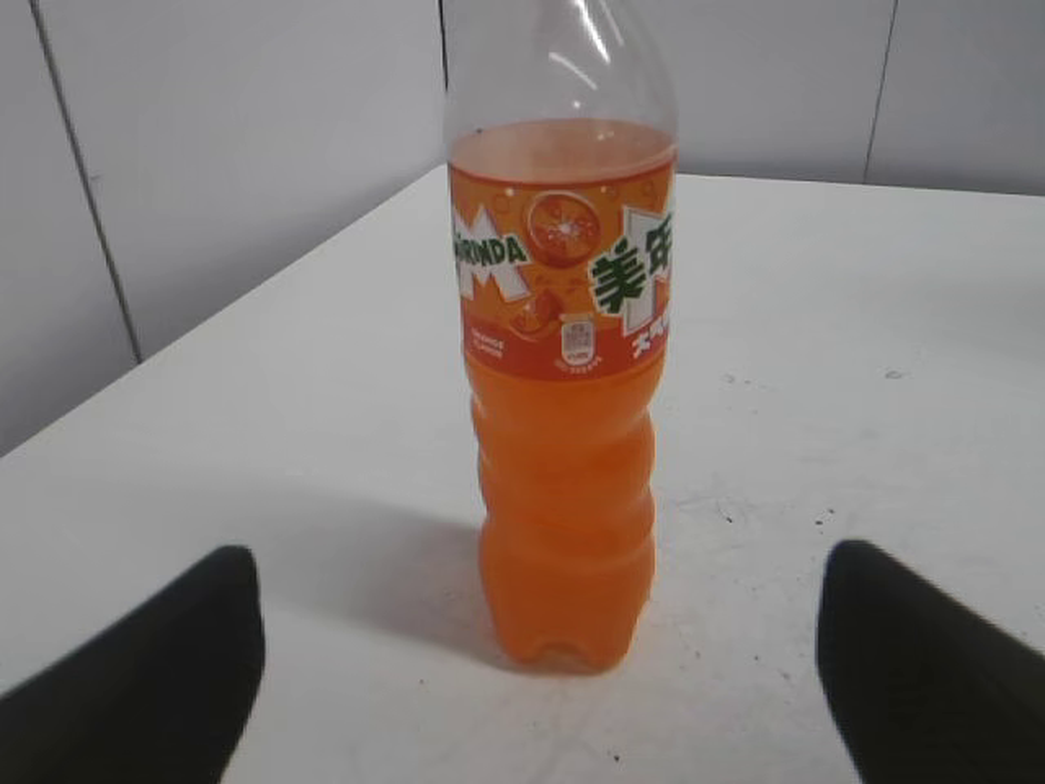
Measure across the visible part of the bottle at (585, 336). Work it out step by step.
Physical size ≈ 5.6 cm
Endpoints: (462, 336), (668, 336)
Apparent size = 668 - 462 = 206 px
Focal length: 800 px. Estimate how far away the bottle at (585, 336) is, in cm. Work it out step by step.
Distance from the camera = focal length × physical size / apparent size = 800 × 5.6 / 206 = 21.7 cm
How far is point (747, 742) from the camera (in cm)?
23.9
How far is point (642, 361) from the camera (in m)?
0.21
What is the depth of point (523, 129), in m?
0.18
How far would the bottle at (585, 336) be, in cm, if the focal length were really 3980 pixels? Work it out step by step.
Distance from the camera = focal length × physical size / apparent size = 3980 × 5.6 / 206 = 108.2 cm
